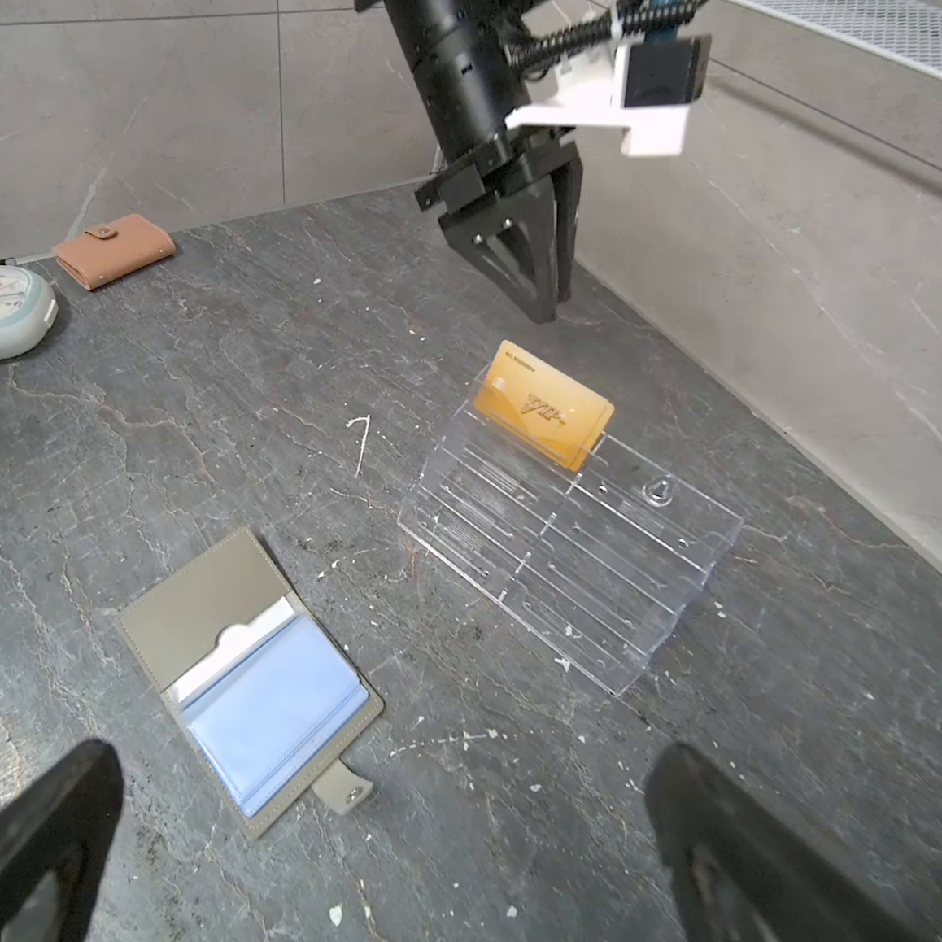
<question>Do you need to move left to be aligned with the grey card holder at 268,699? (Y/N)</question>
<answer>Y</answer>
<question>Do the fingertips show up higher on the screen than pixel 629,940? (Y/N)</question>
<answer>Y</answer>
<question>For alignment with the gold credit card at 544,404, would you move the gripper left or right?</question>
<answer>right</answer>
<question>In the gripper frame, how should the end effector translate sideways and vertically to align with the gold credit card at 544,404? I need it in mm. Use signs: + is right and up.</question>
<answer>[108, -62]</answer>
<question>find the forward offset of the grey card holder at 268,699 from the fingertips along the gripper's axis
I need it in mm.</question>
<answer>184</answer>
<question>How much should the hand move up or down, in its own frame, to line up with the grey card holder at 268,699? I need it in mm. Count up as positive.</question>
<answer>-198</answer>
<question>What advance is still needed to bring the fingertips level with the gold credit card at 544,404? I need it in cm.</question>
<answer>31.8</answer>
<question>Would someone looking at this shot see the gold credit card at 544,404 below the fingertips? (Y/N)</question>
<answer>N</answer>
